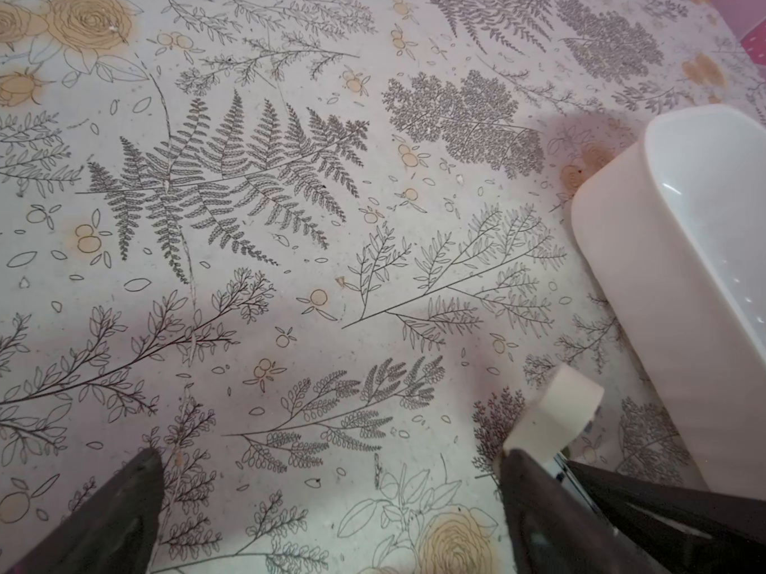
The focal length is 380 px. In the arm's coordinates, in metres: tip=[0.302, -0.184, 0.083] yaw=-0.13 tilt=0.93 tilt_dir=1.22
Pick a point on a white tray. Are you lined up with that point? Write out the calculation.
White tray: pixel (748, 295)
Where the gripper would land if lowered vertically: (279, 457)
Gap right in the image: about 0.348 m
Gap up in the image: about 0.097 m
Image right, in the arm's axes = (cos(yaw), sin(yaw)) = (cos(-0.13), sin(-0.13)) = (0.992, -0.130)
Image up, in the arm's axes = (-sin(yaw), cos(yaw)) = (0.130, 0.992)
Move = gap right * image right + gap up * image up = 0.348 * (0.992, -0.130) + 0.097 * (0.130, 0.992) = (0.358, 0.051) m
Target = tip + move = (0.302, -0.184) + (0.358, 0.051) = (0.660, -0.133) m
Distance to move = sqrt(0.358^2 + 0.051^2) = 0.362 m
Lined up (within 0.02 m)? 0.362 >= 0.02, so no
